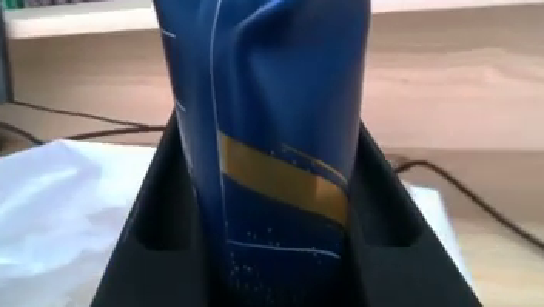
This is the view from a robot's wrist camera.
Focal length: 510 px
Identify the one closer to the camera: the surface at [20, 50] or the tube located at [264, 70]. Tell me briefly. The nearer one is the tube located at [264, 70].
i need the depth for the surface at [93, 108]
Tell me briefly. Looks like 57.4 cm.
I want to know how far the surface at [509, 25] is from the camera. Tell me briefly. It's 46.0 cm away.
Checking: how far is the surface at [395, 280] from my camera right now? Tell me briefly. Roughly 7.4 cm from the viewpoint.
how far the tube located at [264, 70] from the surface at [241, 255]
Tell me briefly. Roughly 2.9 cm in a straight line.
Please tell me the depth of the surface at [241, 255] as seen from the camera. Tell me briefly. Its depth is about 7.6 cm.
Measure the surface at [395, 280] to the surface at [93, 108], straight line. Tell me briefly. I'd say 55.4 cm.
